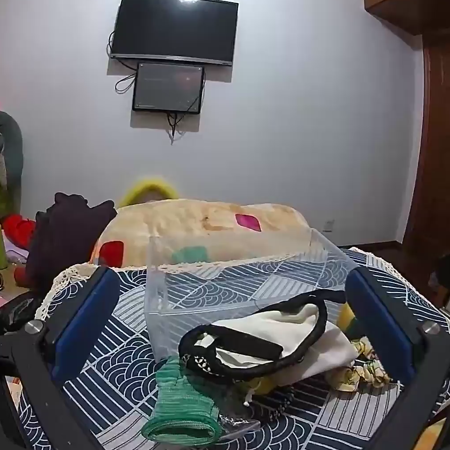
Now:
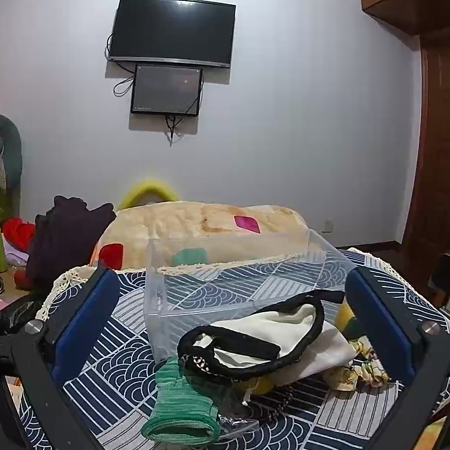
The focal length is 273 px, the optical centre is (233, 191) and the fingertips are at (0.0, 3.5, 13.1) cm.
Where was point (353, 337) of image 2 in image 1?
[354, 337]
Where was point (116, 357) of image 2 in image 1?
[116, 355]
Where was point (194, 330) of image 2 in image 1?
[195, 329]
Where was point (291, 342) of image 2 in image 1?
[294, 342]
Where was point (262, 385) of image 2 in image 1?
[264, 385]
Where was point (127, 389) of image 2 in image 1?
[127, 389]
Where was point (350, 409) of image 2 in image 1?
[352, 410]
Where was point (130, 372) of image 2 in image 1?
[130, 371]
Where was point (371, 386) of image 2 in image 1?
[373, 386]
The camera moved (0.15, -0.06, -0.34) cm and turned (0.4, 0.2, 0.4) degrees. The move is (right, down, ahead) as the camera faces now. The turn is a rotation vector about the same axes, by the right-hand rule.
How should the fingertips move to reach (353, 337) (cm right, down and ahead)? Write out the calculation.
Same point in image 1: (354, 337)
Lens distortion: too large to triangulate
Estimated depth ≈ 26.1 cm
Right of the camera ≈ 13.9 cm
Down from the camera ≈ 16.8 cm
Offset = (right, down, depth) - fingertips = (13.9, 16.8, 26.1) - (0.0, 3.5, 13.1) = (13.9, 13.3, 13.0) cm
Between the fingers? no
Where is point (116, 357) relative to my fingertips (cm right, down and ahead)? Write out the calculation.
Same point in image 1: (116, 355)
Lens distortion: too large to triangulate
Estimated depth ≈ 24.3 cm
Right of the camera ≈ -13.0 cm
Down from the camera ≈ 18.4 cm
Offset = (right, down, depth) - fingertips = (-13.0, 18.4, 24.3) - (0.0, 3.5, 13.1) = (-13.0, 14.9, 11.2) cm
Between the fingers? no
